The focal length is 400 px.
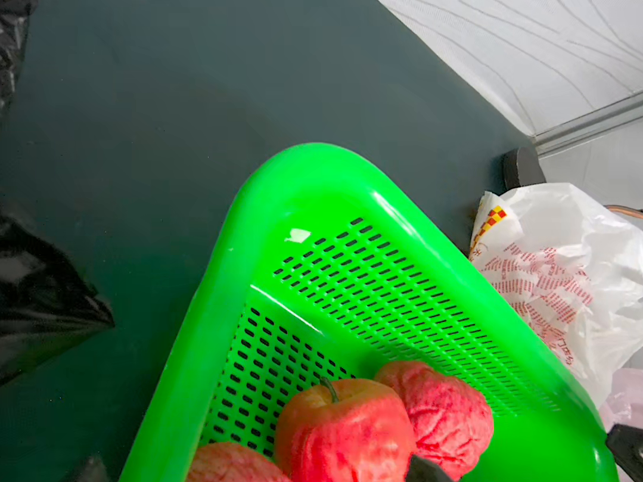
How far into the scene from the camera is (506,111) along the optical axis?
0.72 m

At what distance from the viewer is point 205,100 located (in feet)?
0.82

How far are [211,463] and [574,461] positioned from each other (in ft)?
1.00

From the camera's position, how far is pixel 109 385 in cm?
16.9

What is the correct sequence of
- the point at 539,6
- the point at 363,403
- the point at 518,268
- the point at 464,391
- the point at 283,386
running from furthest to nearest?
the point at 539,6 → the point at 518,268 → the point at 464,391 → the point at 283,386 → the point at 363,403

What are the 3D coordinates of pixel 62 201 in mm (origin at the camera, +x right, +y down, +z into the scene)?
(-122, -17, 172)

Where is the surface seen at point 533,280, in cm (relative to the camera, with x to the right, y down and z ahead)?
(18.9, 3.5, 39.9)

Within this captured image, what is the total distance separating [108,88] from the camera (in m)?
0.20

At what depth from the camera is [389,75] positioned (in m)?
0.44

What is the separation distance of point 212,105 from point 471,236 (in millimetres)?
335

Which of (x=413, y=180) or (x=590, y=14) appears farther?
(x=590, y=14)

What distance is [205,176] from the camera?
235 millimetres

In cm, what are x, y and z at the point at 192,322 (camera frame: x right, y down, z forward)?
(-4.0, 2.4, 11.9)

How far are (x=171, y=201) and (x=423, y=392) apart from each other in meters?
0.18

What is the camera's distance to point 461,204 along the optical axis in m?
0.49

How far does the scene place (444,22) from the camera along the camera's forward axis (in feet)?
1.74

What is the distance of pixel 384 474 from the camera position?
0.597 feet

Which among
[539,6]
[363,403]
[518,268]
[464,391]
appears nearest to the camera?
[363,403]

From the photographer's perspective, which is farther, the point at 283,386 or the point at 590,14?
the point at 590,14

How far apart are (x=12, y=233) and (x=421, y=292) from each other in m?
0.19

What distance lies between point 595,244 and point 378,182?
0.40 m

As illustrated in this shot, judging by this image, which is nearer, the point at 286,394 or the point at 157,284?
the point at 157,284

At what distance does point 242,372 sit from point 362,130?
23.9cm
